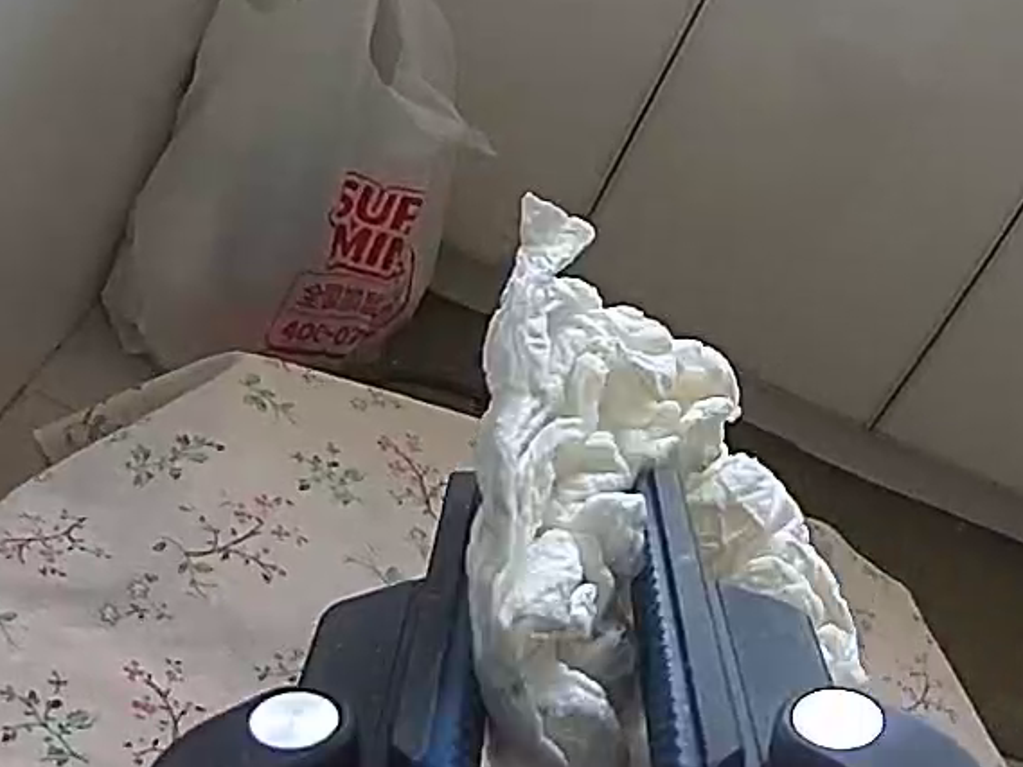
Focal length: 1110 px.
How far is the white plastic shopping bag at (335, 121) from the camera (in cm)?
96.5
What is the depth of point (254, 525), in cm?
50.8
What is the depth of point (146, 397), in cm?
62.1
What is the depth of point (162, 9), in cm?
79.9
